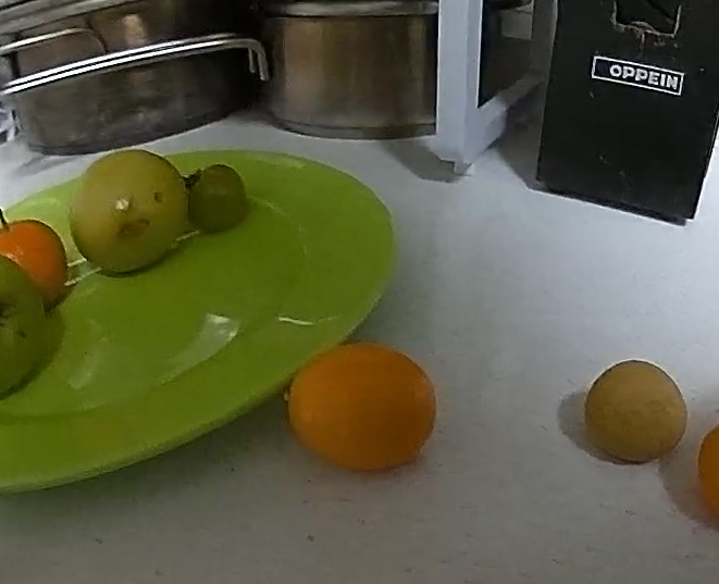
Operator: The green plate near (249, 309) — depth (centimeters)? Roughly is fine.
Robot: ~24 cm
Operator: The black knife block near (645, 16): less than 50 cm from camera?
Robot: yes
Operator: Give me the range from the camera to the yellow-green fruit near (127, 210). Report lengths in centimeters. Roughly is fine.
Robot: ~25 cm
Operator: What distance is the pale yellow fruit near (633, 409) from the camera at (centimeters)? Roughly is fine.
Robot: ~17 cm
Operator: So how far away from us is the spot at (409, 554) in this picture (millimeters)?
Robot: ~153 mm
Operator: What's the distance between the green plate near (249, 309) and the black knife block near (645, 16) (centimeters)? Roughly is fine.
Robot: ~22 cm
